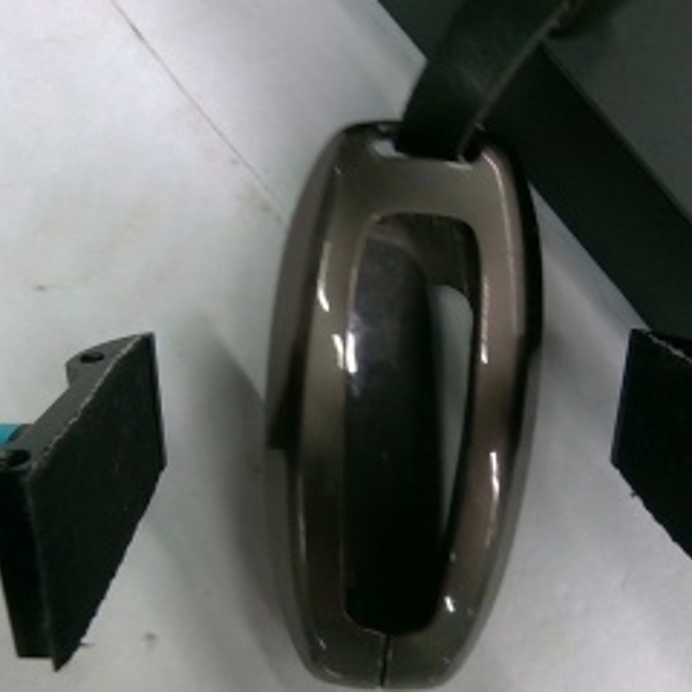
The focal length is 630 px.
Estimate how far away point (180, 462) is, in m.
0.11
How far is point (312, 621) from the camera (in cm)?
9.6
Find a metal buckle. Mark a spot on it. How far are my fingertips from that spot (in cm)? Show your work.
Where the fingertips would meet: at (371, 393), depth: about 11.2 cm
Metal buckle: at (422, 209), depth: about 9.1 cm
Ahead = object depth - fingertip depth = 9.1 - 11.2 = -2.1 cm
Right of the fingertips: about 0.6 cm
Down from the fingertips: about -2.8 cm
Straight-line distance = sqrt(ahead^2 + right^2 + down^2) = sqrt((-2.1)^2 + 0.6^2 + (-2.8)^2) = 3.6 cm
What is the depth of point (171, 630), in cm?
11.0
